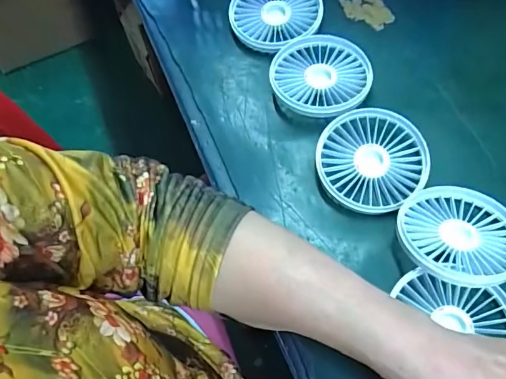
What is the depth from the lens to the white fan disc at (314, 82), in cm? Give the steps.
Edge pixels: (269, 77), (373, 77)
True span across the line of sight ≈ 9.3 cm
Span in pixels = 373 - 269 = 104 px
Focal length ≈ 440 px
Depth = focal length · true span / span in pixels = 440 · 9.3 / 104 = 39.3 cm
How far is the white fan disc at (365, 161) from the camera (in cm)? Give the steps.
Edge pixels: (314, 161), (430, 161)
True span across the line of sight ≈ 9.4 cm
Span in pixels = 430 - 314 = 116 px
Depth = focal length · true span / span in pixels = 440 · 9.4 / 116 = 35.7 cm
